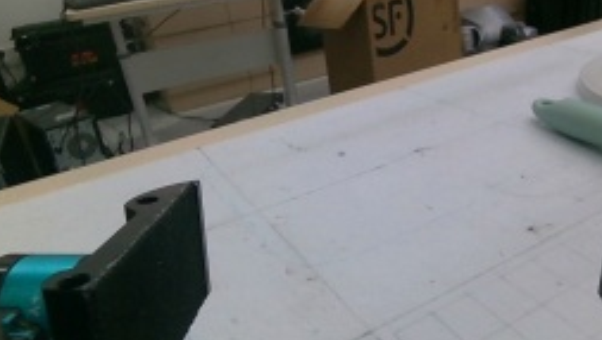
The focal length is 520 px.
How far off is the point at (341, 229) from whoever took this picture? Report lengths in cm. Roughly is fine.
28 cm

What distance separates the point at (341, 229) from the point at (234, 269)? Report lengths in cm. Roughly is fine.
6 cm

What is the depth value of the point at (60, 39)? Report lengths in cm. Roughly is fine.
253 cm

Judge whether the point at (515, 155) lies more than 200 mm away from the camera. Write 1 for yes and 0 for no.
1

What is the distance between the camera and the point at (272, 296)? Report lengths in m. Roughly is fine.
0.24 m

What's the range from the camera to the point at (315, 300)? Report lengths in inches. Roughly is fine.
9 in

